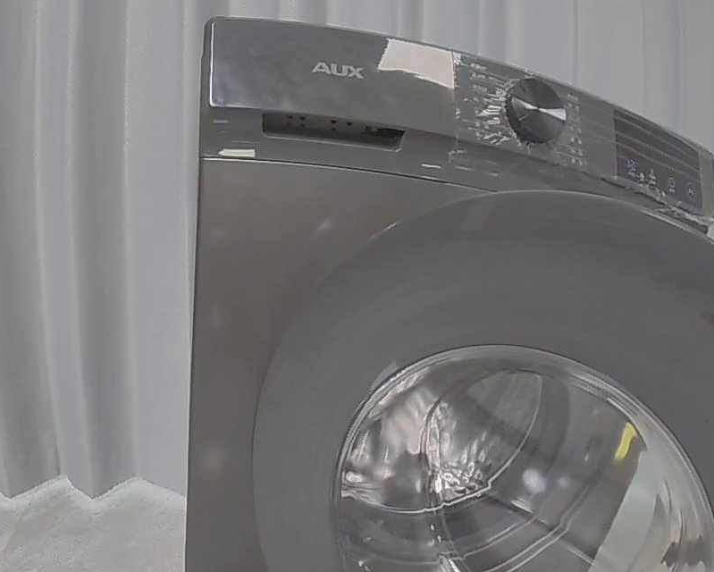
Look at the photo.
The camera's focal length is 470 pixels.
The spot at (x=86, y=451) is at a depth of 0.874 metres.
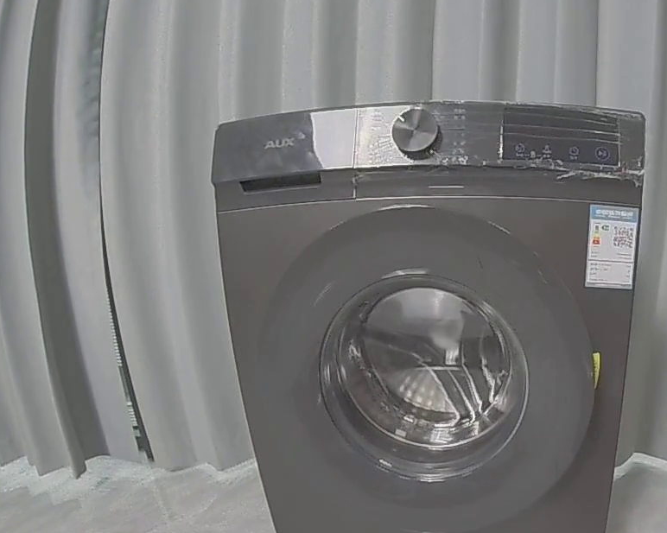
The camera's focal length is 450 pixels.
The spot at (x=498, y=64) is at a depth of 1.069 metres.
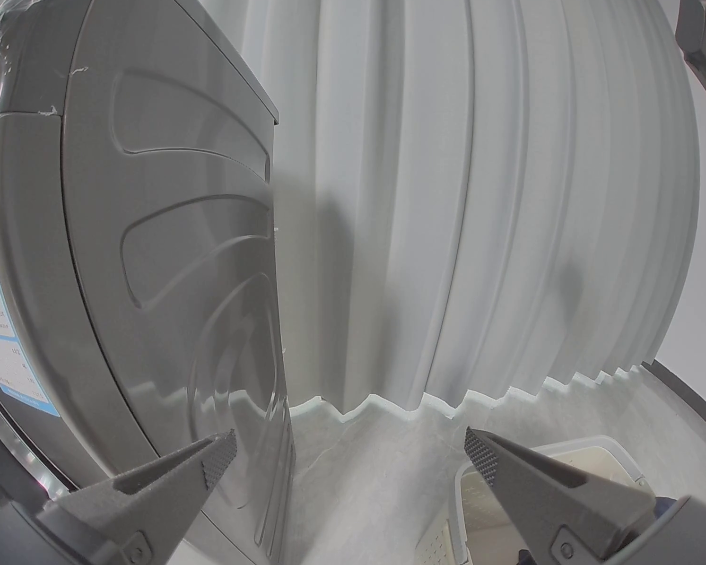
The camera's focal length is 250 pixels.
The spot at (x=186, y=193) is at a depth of 0.146 metres.
